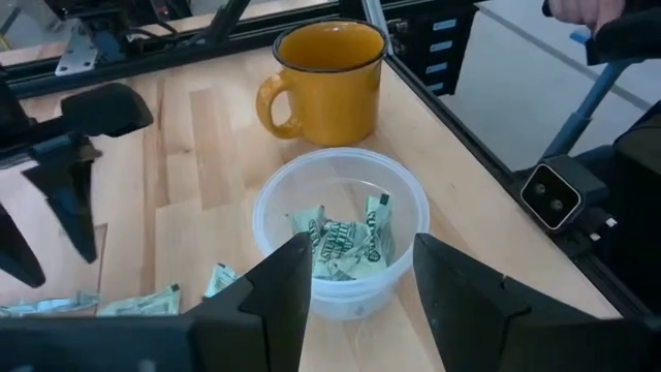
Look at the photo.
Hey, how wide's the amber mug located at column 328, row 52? 10.2 centimetres
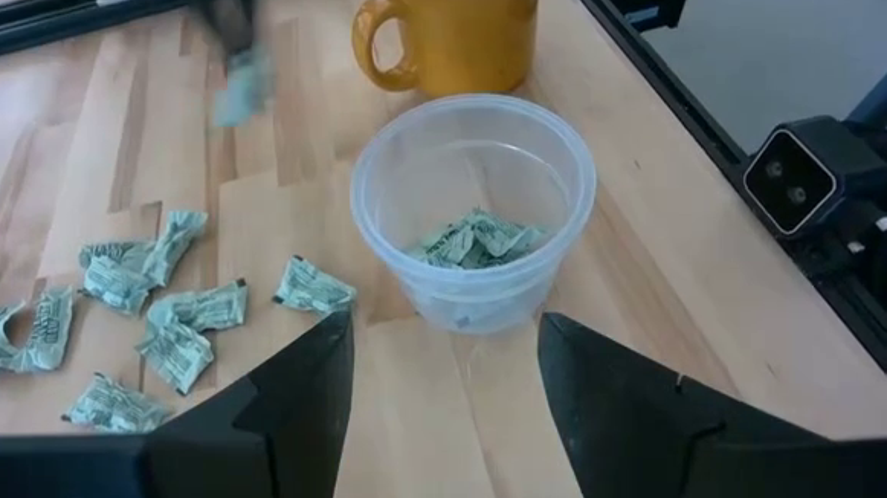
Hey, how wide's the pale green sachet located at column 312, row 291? 2.4 centimetres
